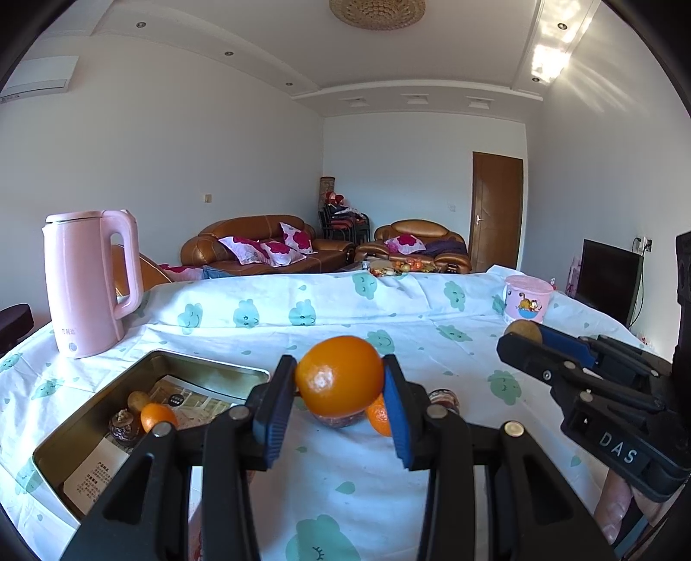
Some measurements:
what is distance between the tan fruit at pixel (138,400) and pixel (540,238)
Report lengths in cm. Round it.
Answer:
I get 418 centimeters.
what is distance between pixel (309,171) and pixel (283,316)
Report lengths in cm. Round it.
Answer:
I get 425 centimeters.
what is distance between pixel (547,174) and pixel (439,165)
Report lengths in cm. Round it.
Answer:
I get 181 centimeters.
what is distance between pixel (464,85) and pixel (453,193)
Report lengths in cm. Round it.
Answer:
I get 181 centimeters.
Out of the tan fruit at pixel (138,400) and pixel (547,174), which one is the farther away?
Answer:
Pixel (547,174), I'd say.
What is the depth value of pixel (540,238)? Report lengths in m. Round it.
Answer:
Depth: 2.89 meters.
